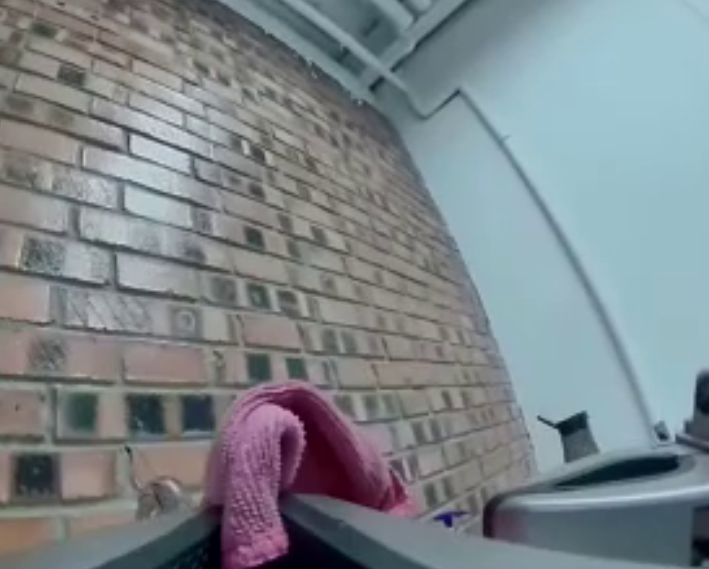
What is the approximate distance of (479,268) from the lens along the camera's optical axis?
1.60 metres

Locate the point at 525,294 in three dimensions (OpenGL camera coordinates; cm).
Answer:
(63.6, -3.3, -147.2)

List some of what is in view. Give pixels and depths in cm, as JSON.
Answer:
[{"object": "cloth", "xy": [261, 546], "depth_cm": 7.9}]

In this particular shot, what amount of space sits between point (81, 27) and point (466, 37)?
1.72 metres

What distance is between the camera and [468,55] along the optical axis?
68.39 inches

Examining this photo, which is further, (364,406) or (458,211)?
(458,211)

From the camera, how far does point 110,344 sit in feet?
1.21

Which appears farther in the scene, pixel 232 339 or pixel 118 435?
pixel 232 339

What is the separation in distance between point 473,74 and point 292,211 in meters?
1.40

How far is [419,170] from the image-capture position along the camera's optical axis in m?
1.83

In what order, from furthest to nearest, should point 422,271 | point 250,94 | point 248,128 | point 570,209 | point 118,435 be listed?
1. point 570,209
2. point 422,271
3. point 250,94
4. point 248,128
5. point 118,435

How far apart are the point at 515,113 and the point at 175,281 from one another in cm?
159.3

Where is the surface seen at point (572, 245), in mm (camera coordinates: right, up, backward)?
(778, 142, -1388)

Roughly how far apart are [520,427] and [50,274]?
144.0cm

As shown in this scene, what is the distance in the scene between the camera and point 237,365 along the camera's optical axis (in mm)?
500

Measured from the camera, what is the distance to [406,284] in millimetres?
1072

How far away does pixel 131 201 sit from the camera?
479 millimetres

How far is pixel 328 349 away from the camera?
67.4 cm
